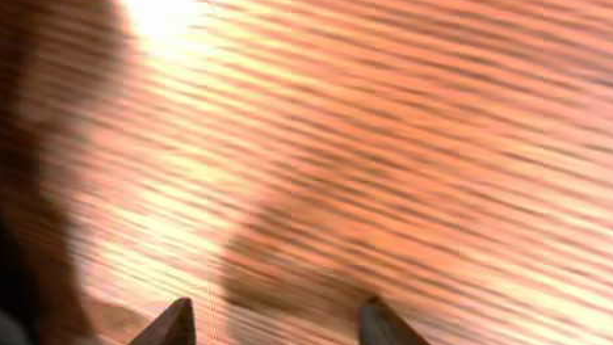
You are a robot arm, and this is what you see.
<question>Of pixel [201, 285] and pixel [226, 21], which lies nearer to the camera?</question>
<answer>Pixel [226, 21], it seems.</answer>
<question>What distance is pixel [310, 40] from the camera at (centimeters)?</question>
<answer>I'd say 8.2 cm.</answer>
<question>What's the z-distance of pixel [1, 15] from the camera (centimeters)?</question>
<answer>Somewhere near 9.4 cm.</answer>
